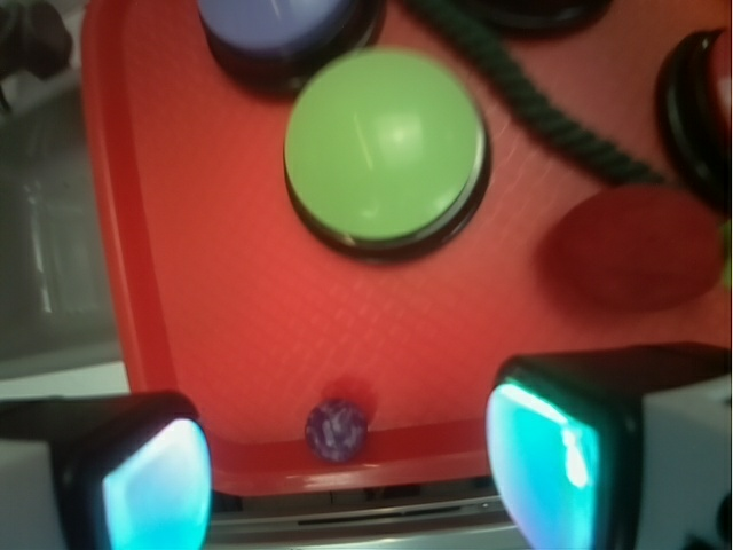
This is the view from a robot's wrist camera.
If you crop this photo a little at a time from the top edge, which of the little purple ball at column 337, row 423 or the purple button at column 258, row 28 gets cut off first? the purple button
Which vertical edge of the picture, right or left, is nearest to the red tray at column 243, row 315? left
